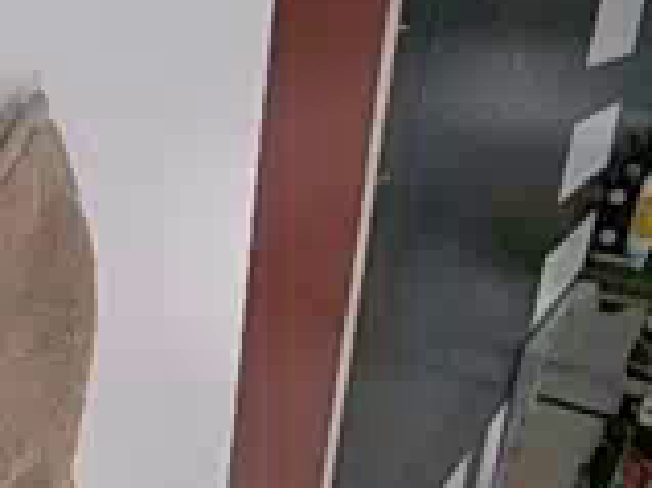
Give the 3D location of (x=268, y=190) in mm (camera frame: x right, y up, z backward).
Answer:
(-163, 143, -2426)

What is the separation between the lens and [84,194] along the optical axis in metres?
0.410

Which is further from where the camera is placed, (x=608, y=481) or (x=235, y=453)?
(x=608, y=481)

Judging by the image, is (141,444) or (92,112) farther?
(141,444)

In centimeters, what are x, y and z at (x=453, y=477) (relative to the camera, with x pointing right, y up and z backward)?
(73.2, -141.9, -564.3)

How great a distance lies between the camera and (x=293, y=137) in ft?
8.203

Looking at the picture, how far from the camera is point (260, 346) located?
261.7 centimetres

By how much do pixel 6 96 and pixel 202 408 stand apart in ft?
0.917

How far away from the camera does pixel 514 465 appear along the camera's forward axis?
24.535ft

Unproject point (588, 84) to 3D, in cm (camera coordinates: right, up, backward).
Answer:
(171.6, 108.5, -666.8)

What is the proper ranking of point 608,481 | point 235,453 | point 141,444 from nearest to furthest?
point 141,444 < point 235,453 < point 608,481

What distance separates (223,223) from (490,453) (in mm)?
6330

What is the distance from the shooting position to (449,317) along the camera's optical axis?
4.587m

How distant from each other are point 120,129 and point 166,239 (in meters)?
0.082

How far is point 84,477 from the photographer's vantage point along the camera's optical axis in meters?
0.459

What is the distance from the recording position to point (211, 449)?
59.2 centimetres

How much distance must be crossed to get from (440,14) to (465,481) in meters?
3.565

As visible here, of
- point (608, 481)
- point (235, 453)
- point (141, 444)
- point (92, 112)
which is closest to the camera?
point (92, 112)

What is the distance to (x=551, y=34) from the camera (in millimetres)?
5229

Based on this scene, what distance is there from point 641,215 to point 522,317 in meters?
2.649

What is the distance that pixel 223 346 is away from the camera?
577mm

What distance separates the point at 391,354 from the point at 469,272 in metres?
1.053
